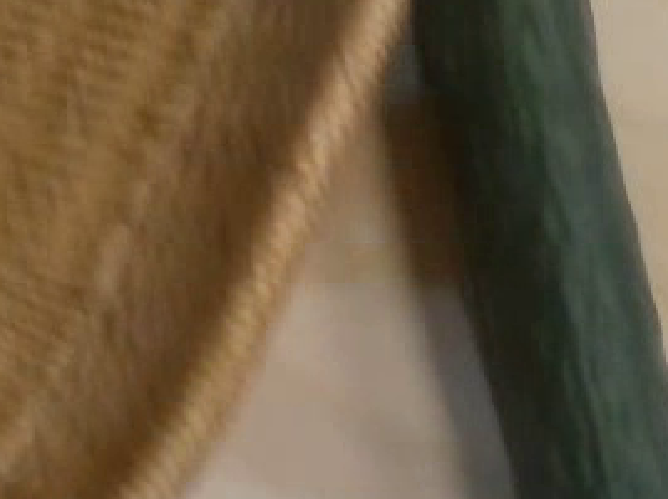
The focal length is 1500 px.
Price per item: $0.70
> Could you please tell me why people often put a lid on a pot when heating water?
A lid keeps heat in, so the water comes to the boil faster.
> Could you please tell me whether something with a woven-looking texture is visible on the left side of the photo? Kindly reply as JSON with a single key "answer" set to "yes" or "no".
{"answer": "yes"}
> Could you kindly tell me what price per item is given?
The price given is $0.70 per item.
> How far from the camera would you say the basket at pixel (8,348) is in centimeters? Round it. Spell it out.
Thirty-two centimetres.
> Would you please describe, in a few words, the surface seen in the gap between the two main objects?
A pale, plain surface
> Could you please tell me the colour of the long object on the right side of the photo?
The long object on the right is dark green.
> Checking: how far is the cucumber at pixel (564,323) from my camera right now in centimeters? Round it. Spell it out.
Twenty-nine centimetres.
